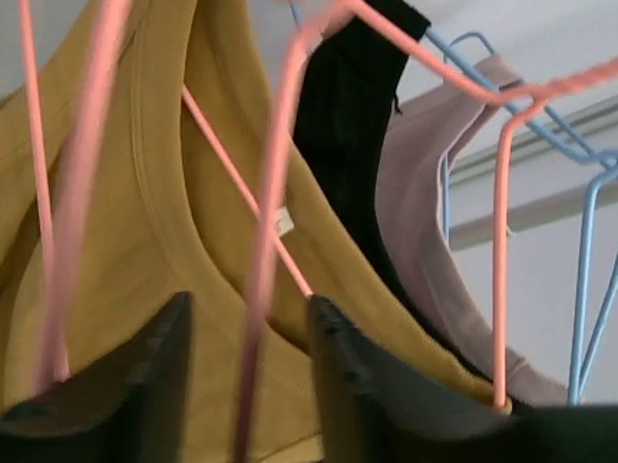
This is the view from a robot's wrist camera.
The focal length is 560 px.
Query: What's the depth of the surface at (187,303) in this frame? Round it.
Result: 0.13 m from the camera.
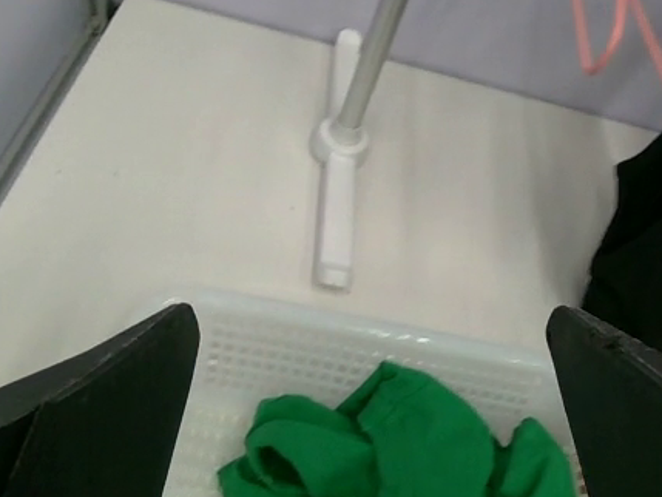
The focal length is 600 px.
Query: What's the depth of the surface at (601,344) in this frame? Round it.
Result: 0.11 m from the camera.
